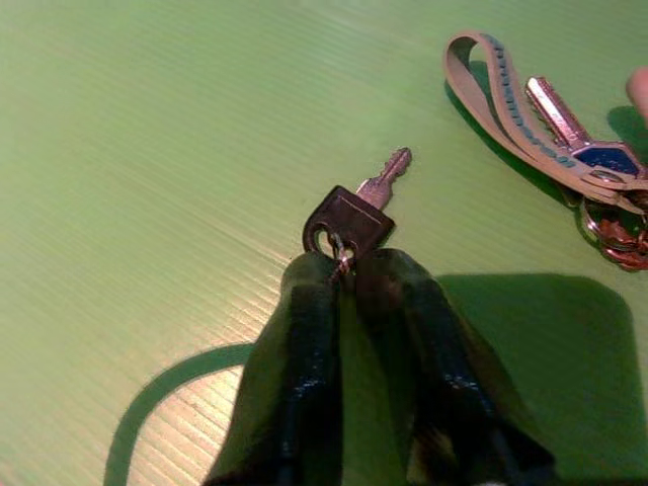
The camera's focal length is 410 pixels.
Would you say the point at (46, 94) or the point at (585, 158) is farther from the camera? -> The point at (46, 94).
Please determine how far apart the point at (390, 170) and the point at (585, 158) are. -> 2.1 inches.
Camera distance of the point at (393, 164)? -> 4.6 inches.
Report the depth difference of the point at (580, 70) with respect to the point at (585, 457). -> 1.2 inches.
what is distance of the point at (390, 170) to the camera -> 4.6 inches.
